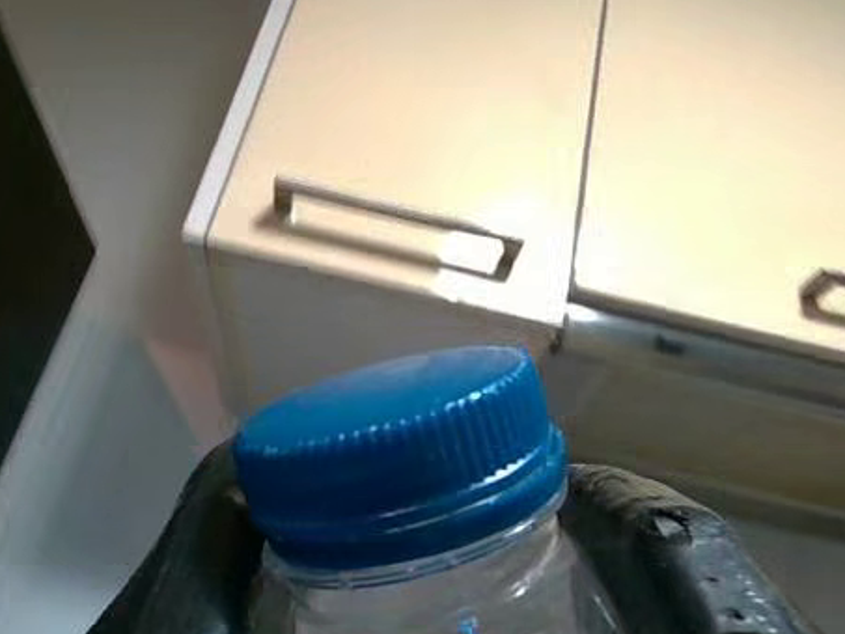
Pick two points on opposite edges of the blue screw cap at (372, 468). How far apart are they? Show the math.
Actual size ≈ 3.0 cm
Edge pixels: (248, 499), (554, 423)
Apparent size = √((554 - 248)² + (499 - 423)²) = 315 px
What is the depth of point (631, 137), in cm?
60.7
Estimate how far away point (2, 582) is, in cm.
72.2
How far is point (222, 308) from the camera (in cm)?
63.5
